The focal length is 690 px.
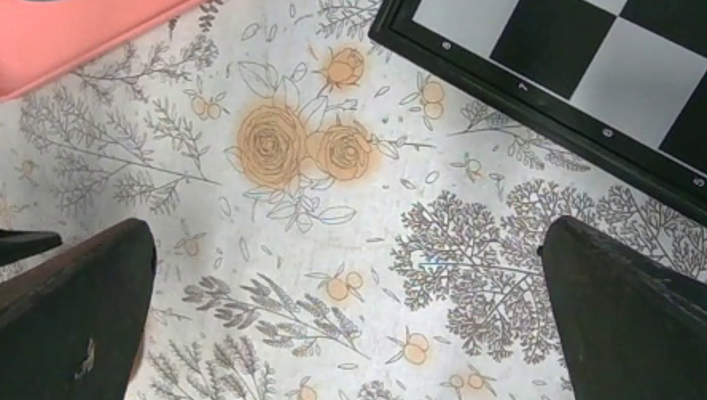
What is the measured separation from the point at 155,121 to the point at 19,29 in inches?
4.51

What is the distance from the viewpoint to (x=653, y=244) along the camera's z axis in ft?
0.895

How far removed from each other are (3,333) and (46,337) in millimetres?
12

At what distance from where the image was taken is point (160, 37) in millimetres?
364

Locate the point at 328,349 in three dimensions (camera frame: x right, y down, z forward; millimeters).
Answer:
(-12, 73, 348)

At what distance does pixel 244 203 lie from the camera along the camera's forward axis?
0.356 metres

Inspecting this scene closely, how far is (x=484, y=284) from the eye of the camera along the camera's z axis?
1.006 ft

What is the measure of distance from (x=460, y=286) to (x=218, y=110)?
0.495 ft

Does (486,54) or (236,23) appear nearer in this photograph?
(486,54)

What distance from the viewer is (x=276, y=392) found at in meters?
0.367

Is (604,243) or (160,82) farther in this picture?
(160,82)

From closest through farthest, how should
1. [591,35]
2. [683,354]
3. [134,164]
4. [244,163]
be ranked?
[683,354], [591,35], [244,163], [134,164]

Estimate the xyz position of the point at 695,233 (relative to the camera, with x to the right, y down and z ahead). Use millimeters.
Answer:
(131, 13, 265)

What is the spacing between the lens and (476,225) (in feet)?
0.996

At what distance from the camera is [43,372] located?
0.322ft

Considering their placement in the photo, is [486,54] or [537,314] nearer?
[486,54]

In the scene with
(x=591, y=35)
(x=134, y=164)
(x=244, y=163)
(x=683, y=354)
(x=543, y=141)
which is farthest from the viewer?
(x=134, y=164)

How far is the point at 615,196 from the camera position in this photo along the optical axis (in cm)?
27.6

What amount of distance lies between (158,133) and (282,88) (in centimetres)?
8.3

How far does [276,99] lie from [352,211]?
67mm

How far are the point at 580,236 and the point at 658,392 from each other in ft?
0.126

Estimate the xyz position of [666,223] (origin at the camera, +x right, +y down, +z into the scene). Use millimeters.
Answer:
(122, 9, 269)

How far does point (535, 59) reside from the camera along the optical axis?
0.853ft
